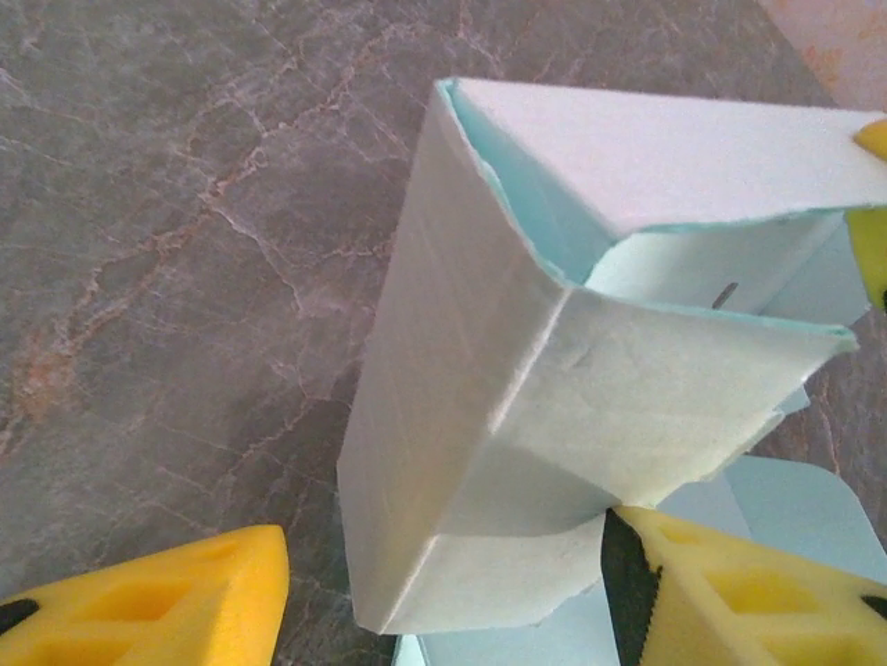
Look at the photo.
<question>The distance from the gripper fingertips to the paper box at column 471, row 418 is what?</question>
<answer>approximately 3.3 cm</answer>
